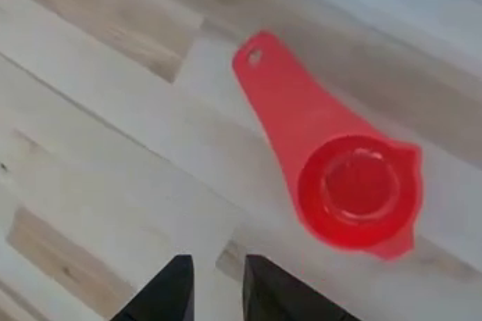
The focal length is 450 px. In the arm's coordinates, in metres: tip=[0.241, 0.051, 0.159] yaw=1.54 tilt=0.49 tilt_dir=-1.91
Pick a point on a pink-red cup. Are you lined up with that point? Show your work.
Pink-red cup: at (353, 189)
Going straight down, the gripper lands at: (327, 178)
Offset right in the image ~ 0.014 m
Offset up in the image ~ -0.007 m
Image right, in the arm's axes = (cos(yaw), sin(yaw)) = (cos(1.54), sin(1.54)) = (0.031, 1.000)
Image up, in the arm's axes = (-sin(yaw), cos(yaw)) = (-1.000, 0.031)
Move = offset right * image right + offset up * image up = 0.014 * (0.031, 1.000) + (-0.007) * (-1.000, 0.031) = (0.007, 0.014) m
New position = tip + move = (0.241, 0.051) + (0.007, 0.014) = (0.248, 0.065) m
Distance to move = sqrt(0.007**2 + 0.014**2) = 0.016 m
Lined up (within 0.02 m)? 0.016 < 0.02, so yes
